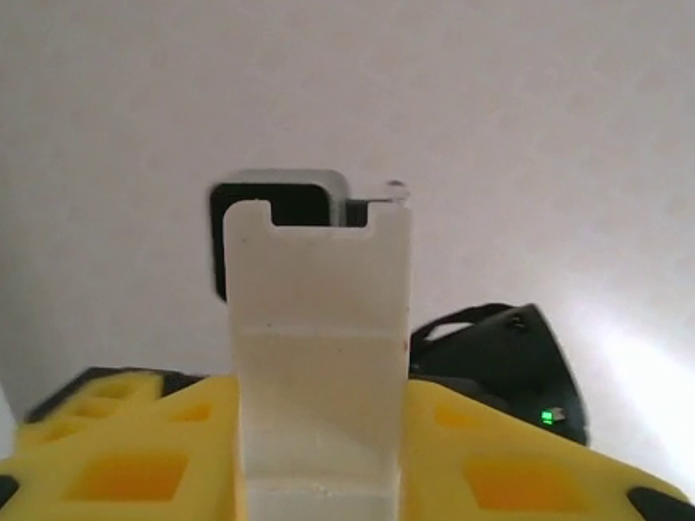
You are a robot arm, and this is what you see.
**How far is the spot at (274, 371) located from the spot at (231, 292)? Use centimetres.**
1.3 centimetres.

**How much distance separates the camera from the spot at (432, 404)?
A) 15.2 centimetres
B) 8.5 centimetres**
B)

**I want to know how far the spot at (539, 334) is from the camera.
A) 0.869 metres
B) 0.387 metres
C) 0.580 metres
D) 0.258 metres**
D)

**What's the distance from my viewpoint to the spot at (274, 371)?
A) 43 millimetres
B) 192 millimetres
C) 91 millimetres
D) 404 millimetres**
C)

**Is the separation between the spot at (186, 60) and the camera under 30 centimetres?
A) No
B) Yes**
A)

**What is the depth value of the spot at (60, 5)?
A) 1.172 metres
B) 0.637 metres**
B)

